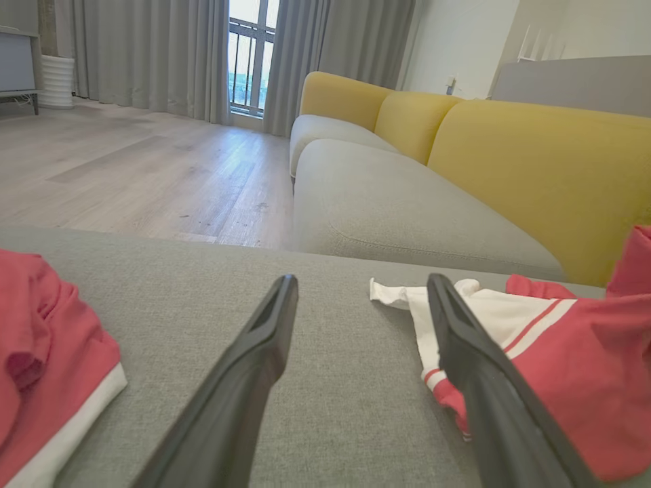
point column 523, row 308 vs point column 362, row 426 nearer: point column 362, row 426
point column 302, row 47 vs point column 464, row 145 nearer: point column 464, row 145
point column 55, row 152 vs point column 644, row 358 nearer: point column 644, row 358
point column 11, row 317 distance from lens: 0.171m
spatial distance point column 464, row 145 to point column 55, row 152: 1.910m
